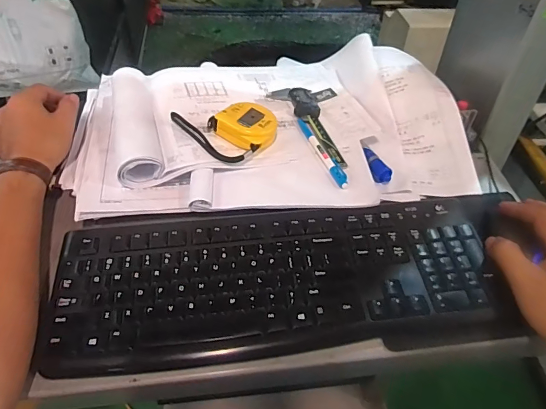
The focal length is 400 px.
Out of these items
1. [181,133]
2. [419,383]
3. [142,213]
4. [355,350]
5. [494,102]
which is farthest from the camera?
[419,383]

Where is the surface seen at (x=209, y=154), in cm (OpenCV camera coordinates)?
(-7.5, -5.9, 47.5)

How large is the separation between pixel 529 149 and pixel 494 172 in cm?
99.6

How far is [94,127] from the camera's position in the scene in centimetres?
54.4

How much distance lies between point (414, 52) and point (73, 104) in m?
1.27

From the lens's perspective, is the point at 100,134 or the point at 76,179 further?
the point at 100,134

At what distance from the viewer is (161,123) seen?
50.8 centimetres

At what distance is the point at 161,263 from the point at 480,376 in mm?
1051

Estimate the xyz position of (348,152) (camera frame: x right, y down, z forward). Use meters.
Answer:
(0.097, -0.066, 0.512)

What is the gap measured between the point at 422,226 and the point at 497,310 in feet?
0.36

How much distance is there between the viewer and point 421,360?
119.3cm

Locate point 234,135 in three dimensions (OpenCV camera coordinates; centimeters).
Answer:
(-4.7, -8.4, 49.0)

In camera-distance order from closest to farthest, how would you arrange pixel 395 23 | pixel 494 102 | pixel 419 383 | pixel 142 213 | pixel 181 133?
pixel 142 213
pixel 181 133
pixel 494 102
pixel 419 383
pixel 395 23

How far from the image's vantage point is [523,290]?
1.235ft

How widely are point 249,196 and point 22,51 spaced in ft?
1.63

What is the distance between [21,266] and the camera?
1.233 feet

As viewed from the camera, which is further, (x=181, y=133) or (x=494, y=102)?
(x=494, y=102)

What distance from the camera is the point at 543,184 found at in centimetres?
126.0

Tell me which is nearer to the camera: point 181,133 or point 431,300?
point 431,300

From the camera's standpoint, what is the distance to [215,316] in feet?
1.22

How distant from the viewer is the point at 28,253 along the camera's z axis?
388 millimetres

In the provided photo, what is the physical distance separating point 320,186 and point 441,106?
22.9cm

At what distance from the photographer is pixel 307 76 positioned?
63.9 centimetres
